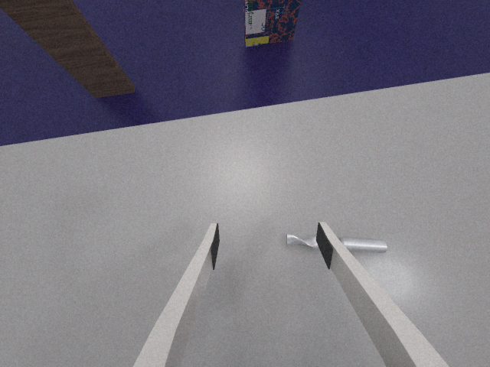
What's the approach-axis offset to the drill bit from the fingertips? (in centimetres) Round it. Tell me briefly.
Answer: Around 2 centimetres to go.
Estimate depth: point (354, 196). (in centimetres) Round it. Tell me briefly.
Answer: Approximately 20 centimetres.
Which way and how far, on each of its three axes, should the hand travel to reach point (427, 90)? (in centimetres) Round it. Tell me briefly.
Answer: Approximately 17 centimetres right, 8 centimetres up and 12 centimetres forward.
Distance, please: fingertips to point (454, 260). (in centimetres) Round it. Tell me briefly.
Answer: The gap is 16 centimetres.
